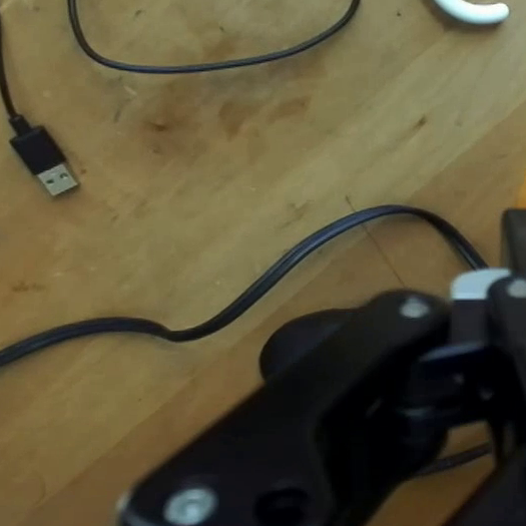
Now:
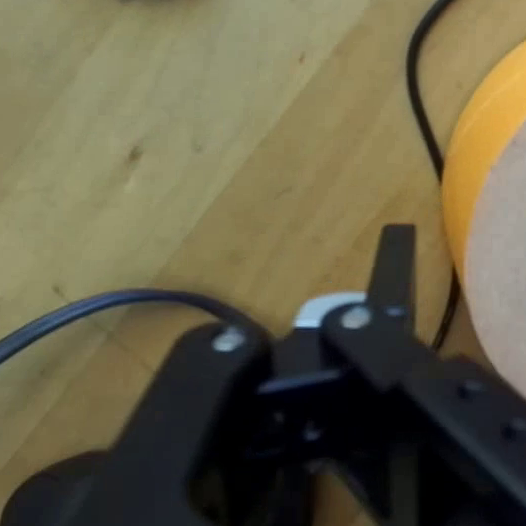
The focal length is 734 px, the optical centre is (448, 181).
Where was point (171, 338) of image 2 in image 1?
[405, 240]
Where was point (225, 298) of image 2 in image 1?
[447, 217]
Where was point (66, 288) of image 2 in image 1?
[353, 199]
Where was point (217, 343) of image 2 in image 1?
on the gripper
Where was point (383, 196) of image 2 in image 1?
out of view
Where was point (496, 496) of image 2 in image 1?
on the gripper
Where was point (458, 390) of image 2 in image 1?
on the gripper
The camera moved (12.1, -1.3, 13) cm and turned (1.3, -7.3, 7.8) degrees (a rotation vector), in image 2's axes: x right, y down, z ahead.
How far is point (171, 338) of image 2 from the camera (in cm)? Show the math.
Same point in image 1: (405, 240)
Lens distortion: small
Corrected for the turn = (405, 240) rotated by (-1.3, 7.3, -7.8) degrees = (508, 256)
Parallax in x = 508 - 171 = 337 px
Pixels from centre = 508 - 448 = 60 px
Depth = (focal length * move right - pixels from centre * move ahead) / parallax = (734 * 12.1 - 60 * 13) / 337 = (8881.4 - 780) / 337 = 8101.4 / 337 = 24.0 cm
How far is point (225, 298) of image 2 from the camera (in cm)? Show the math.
Same point in image 1: (447, 217)
Lens distortion: small
Corrected for the turn = (447, 217) rotated by (-1.3, 7.3, -7.8) degrees = (547, 227)
Parallax in x = 547 - 225 = 322 px
Pixels from centre = 547 - 448 = 99 px
Depth = (focal length * move right - pixels from centre * move ahead) / parallax = (734 * 12.1 - 99 * 13) / 322 = (8881.4 - 1287) / 322 = 7594.4 / 322 = 23.6 cm
